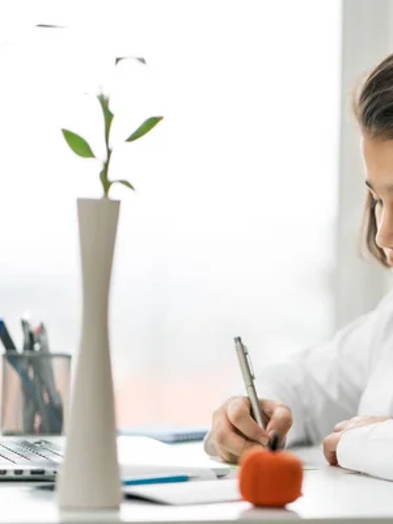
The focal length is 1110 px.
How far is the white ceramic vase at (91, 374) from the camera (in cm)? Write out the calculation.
Opposite edges: (89, 198), (87, 511)
Real size ≈ 24.2 cm
Size in pixels = √((89 - 87)² + (511 - 198)²) = 313 px
Depth = focal length · real size / size in pixels = 1110 · 24.2 / 313 = 85.8 cm
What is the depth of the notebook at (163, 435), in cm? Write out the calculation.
Opposite edges: (119, 434), (205, 436)
Real size ≈ 13.9 cm
Size in pixels = √((205 - 119)² + (436 - 434)²) = 86 px
Depth = focal length · real size / size in pixels = 1110 · 13.9 / 86 = 179.4 cm
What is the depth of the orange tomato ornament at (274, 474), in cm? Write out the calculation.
Opposite edges: (237, 478), (303, 478)
Real size ≈ 5.3 cm
Size in pixels = 303 - 237 = 66 px
Depth = focal length · real size / size in pixels = 1110 · 5.3 / 66 = 89.1 cm
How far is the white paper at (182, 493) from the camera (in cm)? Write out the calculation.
Opposite edges: (124, 497), (238, 490)
Real size ≈ 9.6 cm
Size in pixels = √((238 - 124)² + (497 - 490)²) = 114 px
Depth = focal length · real size / size in pixels = 1110 · 9.6 / 114 = 93.5 cm
